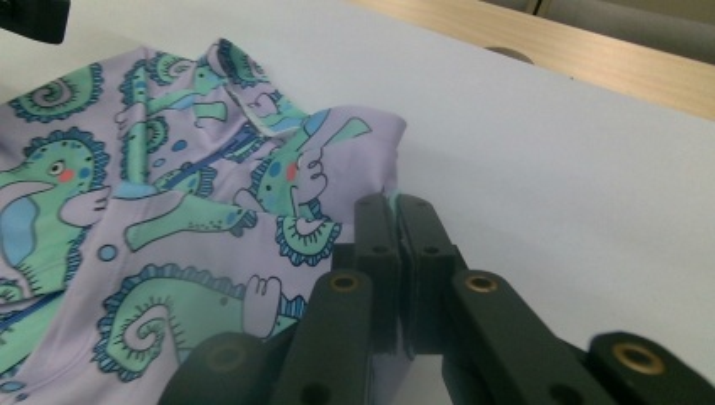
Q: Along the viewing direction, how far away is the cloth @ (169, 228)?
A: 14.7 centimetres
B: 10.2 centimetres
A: A
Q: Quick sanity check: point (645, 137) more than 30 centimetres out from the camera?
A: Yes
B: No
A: B
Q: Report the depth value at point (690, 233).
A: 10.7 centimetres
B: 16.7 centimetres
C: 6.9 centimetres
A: B
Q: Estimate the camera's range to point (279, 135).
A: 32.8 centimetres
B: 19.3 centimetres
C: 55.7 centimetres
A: B
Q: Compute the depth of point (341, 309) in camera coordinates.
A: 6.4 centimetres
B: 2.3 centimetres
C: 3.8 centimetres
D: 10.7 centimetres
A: A
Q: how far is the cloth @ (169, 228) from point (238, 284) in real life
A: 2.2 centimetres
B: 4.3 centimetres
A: B
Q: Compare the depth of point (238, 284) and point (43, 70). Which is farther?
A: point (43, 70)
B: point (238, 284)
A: A
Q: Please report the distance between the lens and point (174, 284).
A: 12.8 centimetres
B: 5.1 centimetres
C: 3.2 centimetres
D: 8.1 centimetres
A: A
